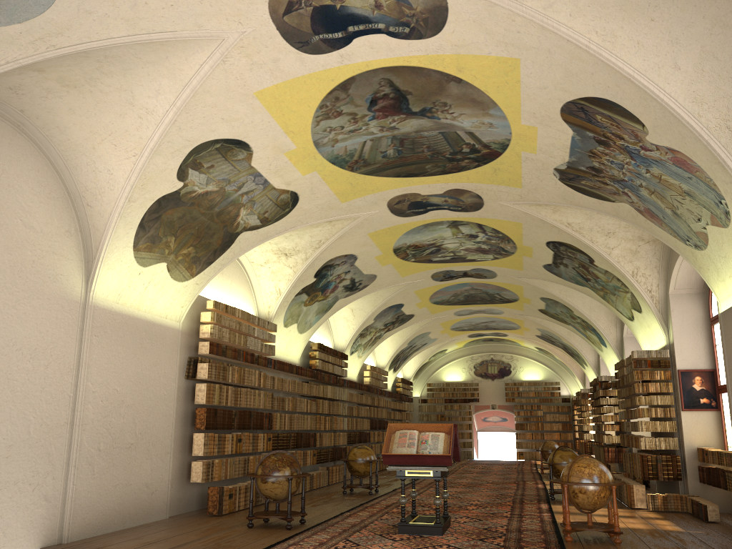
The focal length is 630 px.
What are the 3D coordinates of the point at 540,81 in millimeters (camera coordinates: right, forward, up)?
(2682, 9765, 3163)

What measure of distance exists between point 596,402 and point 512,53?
727 inches

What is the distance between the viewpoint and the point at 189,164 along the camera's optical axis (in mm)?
11339

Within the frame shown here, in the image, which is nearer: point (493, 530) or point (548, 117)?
point (548, 117)

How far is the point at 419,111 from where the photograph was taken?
37.6 feet

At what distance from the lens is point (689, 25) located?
7.87m

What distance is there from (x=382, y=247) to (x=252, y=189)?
675 centimetres

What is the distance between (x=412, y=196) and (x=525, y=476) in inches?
590

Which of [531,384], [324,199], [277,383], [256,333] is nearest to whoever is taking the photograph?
[324,199]

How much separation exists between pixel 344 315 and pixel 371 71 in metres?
16.0

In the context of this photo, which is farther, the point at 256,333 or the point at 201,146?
the point at 256,333

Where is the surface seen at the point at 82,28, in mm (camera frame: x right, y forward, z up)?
(-3554, 7948, 3238)

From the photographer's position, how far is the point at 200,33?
8733 mm

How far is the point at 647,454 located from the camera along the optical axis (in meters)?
16.1

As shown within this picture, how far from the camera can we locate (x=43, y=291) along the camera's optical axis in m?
10.3

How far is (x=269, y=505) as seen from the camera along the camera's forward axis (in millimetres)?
15841

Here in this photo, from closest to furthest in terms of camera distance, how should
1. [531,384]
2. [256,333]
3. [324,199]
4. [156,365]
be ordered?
[156,365]
[324,199]
[256,333]
[531,384]

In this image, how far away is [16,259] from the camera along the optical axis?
9821 mm

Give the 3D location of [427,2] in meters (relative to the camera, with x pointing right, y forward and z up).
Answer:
(0.83, 8.48, 3.81)

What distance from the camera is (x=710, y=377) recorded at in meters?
15.4

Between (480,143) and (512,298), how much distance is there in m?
15.4

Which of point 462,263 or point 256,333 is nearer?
point 256,333

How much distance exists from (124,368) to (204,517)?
12.4 feet
